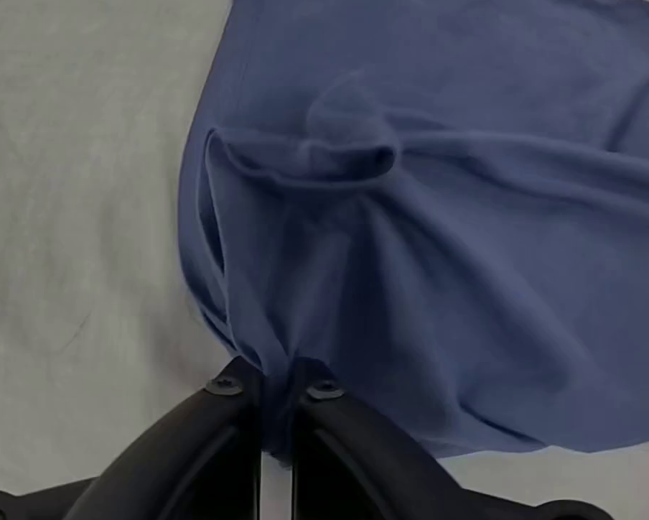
**Question:** Estimate depth: pixel (92, 130). Report lengths in cm.
**Answer:** ~15.1 cm

**Question:** Estimate depth: pixel (377, 166). Report lengths in cm.
**Answer:** ~15.4 cm

**Question:** Estimate depth: pixel (464, 347). Report lengths in cm.
**Answer:** ~13.8 cm

**Question:** Estimate depth: pixel (237, 186). Report lengths in cm.
**Answer:** ~14.3 cm

**Question:** Estimate depth: pixel (365, 442). Report lengths in cm.
**Answer:** ~7.5 cm

**Question:** Estimate depth: pixel (635, 156). Report lengths in cm.
**Answer:** ~17.7 cm

**Question:** Compute the norm of the vector from pixel (365, 442) to pixel (147, 371). Report lengths in cm.
**Answer:** ~8.3 cm

**Question:** Would you say pixel (147, 371) lies more than 20 cm from where the camera is?
**Answer:** No

